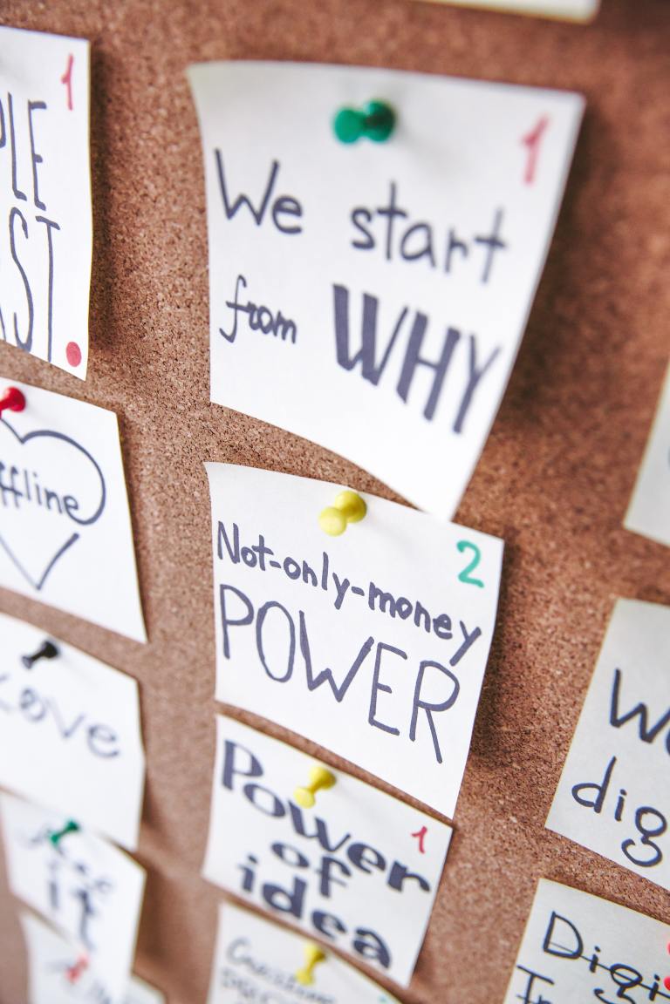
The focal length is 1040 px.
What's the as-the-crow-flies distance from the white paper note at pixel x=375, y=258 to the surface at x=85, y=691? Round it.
20 cm
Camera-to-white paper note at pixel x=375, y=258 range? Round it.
22 cm
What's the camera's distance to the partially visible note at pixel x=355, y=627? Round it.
27 cm
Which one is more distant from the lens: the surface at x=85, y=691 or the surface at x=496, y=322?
the surface at x=85, y=691
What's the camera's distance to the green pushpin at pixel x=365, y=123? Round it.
21 cm
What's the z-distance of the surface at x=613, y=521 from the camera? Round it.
23 cm
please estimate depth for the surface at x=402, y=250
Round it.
22 cm
